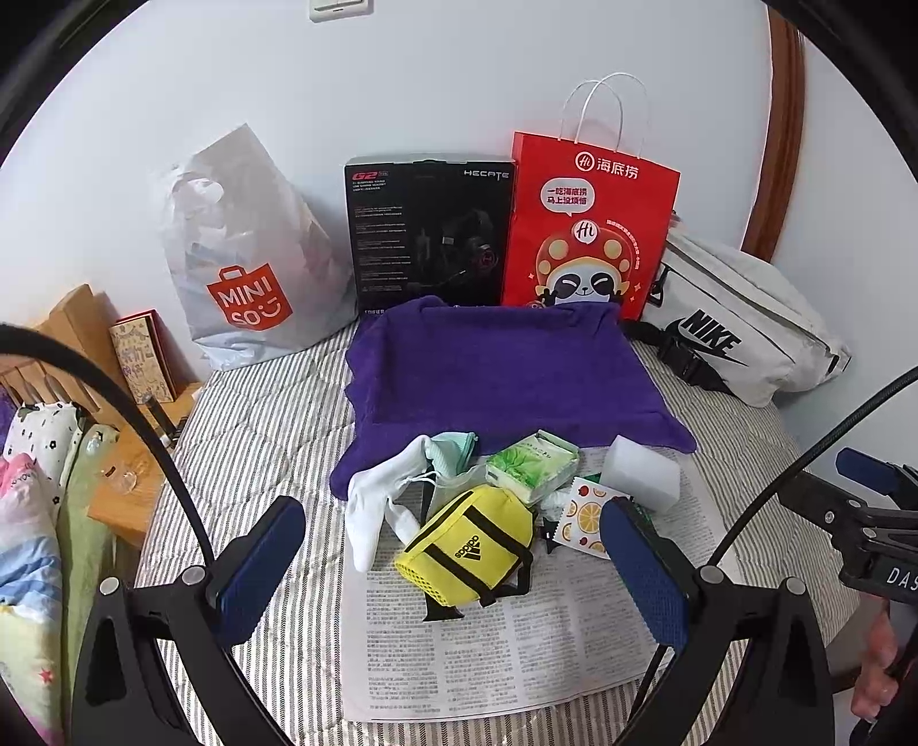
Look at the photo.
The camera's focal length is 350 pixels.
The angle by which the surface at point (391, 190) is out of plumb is 0°.
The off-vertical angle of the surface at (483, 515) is 70°.
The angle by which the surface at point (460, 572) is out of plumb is 67°.
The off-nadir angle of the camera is 48°.
